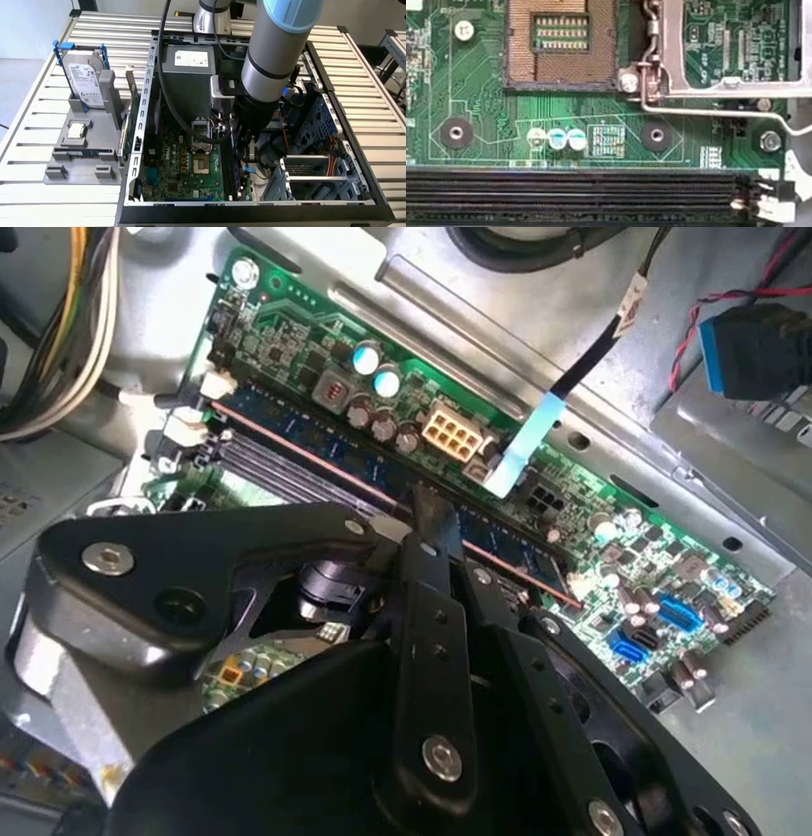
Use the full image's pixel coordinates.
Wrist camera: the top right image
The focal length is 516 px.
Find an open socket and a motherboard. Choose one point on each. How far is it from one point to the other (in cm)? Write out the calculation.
Open socket: at (558, 31), depth ≈ 19.1 cm
Motherboard: at (457, 93), depth ≈ 19.2 cm
Offset in the image plane ≈ 4.4 cm
Depth offset = 19.2 - 19.1 = 0.1 cm
Total distance = sqrt(offset in the image plane^2 + depth offset^2) = sqrt(4.4^2 + 0.1^2) = 4.4 cm
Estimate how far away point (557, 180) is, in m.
0.189
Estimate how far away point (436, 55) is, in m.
0.192
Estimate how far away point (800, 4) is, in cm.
17.5
